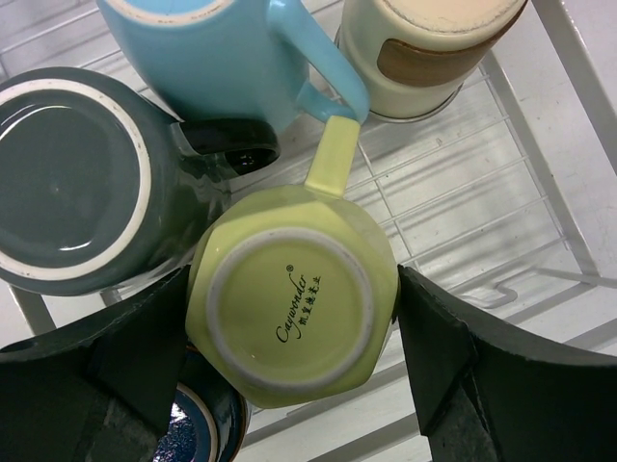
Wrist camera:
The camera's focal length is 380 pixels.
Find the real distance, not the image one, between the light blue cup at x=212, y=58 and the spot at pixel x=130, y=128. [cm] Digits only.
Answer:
3.7
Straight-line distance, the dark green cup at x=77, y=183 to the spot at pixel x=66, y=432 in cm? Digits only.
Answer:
8.9
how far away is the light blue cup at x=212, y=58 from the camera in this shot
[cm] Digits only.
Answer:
12.7
